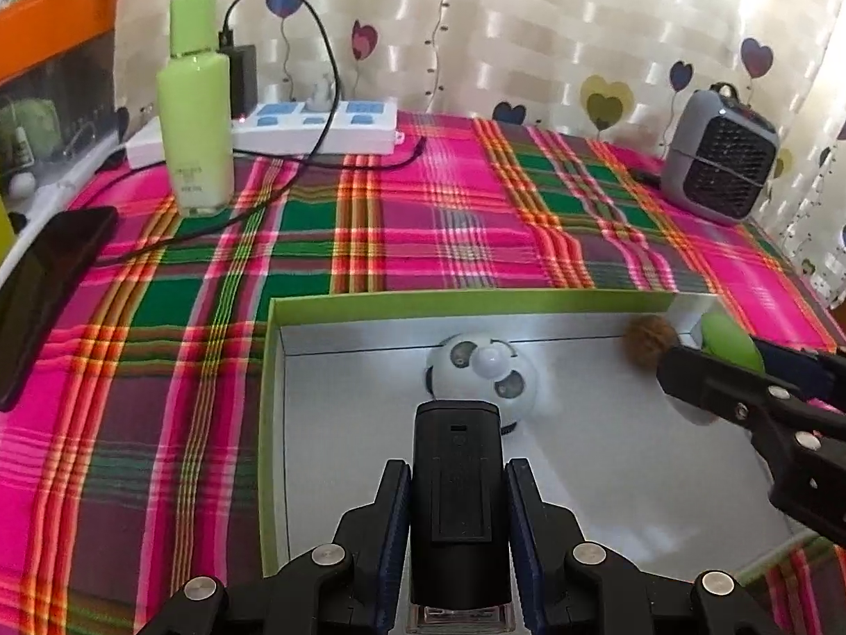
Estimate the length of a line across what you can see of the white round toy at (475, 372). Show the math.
True size ≈ 4.8 cm
Edges: (431, 350), (534, 402)
Size in pixels = √((534 − 431)² + (402 − 350)²) = 115 px
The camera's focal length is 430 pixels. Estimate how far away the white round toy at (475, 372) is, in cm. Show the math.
Depth = focal length × true size / size in pixels = 430 × 4.8 / 115 = 17.9 cm
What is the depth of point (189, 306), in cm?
19.2
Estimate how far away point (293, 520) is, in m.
0.140
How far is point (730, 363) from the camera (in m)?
0.118
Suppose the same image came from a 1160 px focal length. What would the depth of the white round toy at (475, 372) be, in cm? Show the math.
Depth = focal length × true size / size in pixels = 1160 × 4.8 / 115 = 48.4 cm
